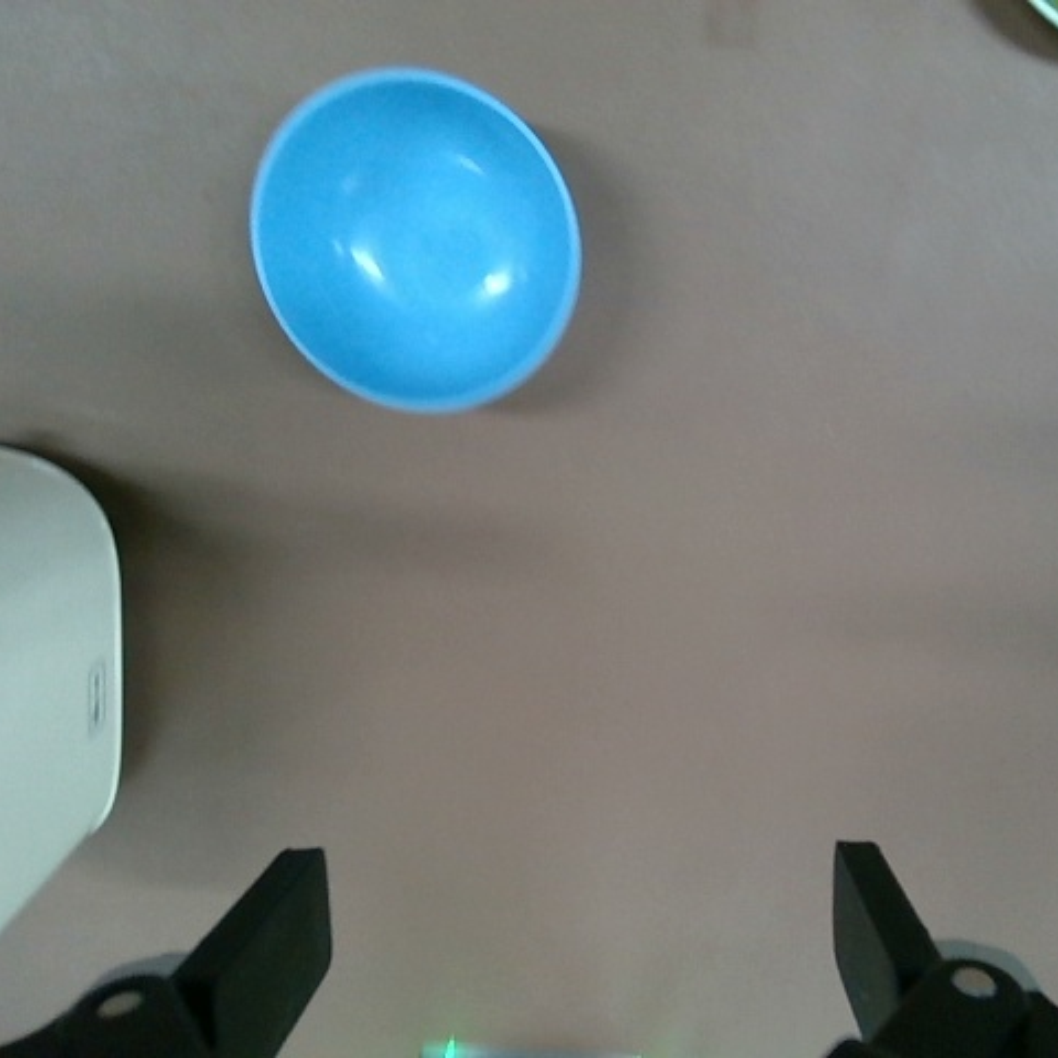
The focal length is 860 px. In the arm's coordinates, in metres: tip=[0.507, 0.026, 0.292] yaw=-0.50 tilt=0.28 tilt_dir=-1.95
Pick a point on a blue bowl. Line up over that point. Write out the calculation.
Blue bowl: at (415, 225)
Going straight down, the gripper lands at: (596, 453)
Offset right in the picture ≈ -0.081 m
Offset up in the picture ≈ 0.113 m
Picture right, in the arm's axes = (cos(yaw), sin(yaw)) = (cos(-0.50), sin(-0.50)) = (0.878, -0.479)
Picture up, in the arm's axes = (-sin(yaw), cos(yaw)) = (0.479, 0.878)
Move = offset right × picture right + offset up × picture up = -0.081 × (0.878, -0.479) + 0.113 × (0.479, 0.878) = (-0.017, 0.138) m
Goal = tip + move = (0.507, 0.026) + (-0.017, 0.138) = (0.490, 0.164) m
Distance to move = √((-0.017)² + 0.138²) = 0.139 m
Lined up already (within 0.02 m)? 0.139 ≥ 0.02, so no
